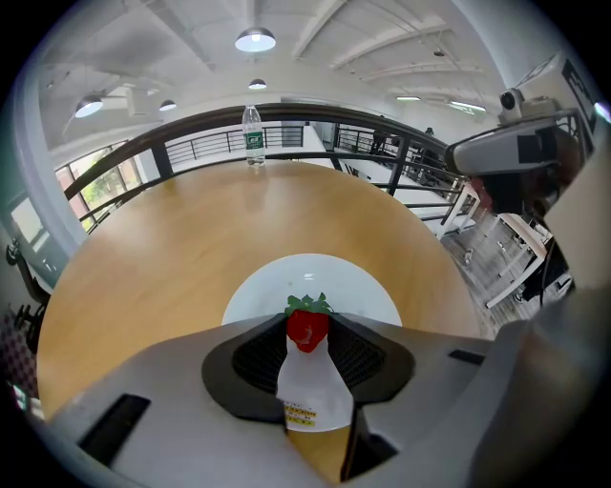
Input: Distance of the spot at (293, 364) relative to the plate at (278, 287)?
Output: 6.9 cm
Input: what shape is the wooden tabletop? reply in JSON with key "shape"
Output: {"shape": "round"}
Input: Does the camera see the plate at (278, 287) at a greater distance than the strawberry at (307, 329)? Return a boolean.
Output: true
Input: Depth estimate for the spot at (293, 364), please.
Output: 8.7 cm
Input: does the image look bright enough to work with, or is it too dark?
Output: It's bright enough, with the room well lit and only the corners going black.
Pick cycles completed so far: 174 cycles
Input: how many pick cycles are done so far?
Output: 174 cycles
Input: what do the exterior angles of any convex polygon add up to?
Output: They add up to 360 degrees, taking one at each vertex.
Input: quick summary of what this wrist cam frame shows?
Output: A gripper holds a red strawberry over a white plate on a round wooden table, with a clear bottle near the far edge and railings behind it.
